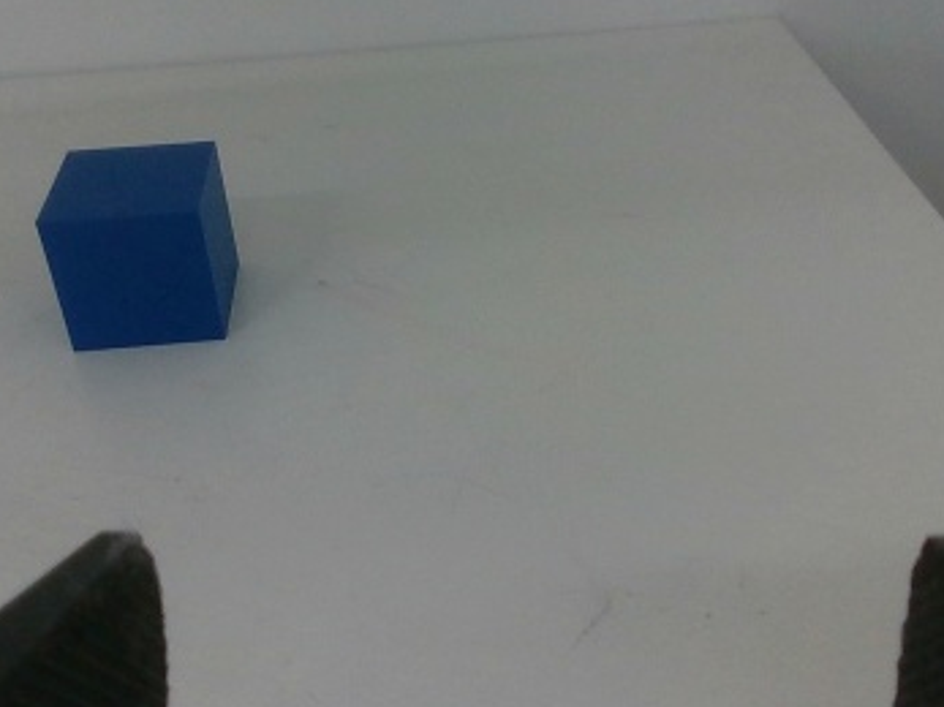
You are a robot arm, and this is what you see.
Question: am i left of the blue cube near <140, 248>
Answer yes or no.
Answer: no

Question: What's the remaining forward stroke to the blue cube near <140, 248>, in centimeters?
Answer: 27.1

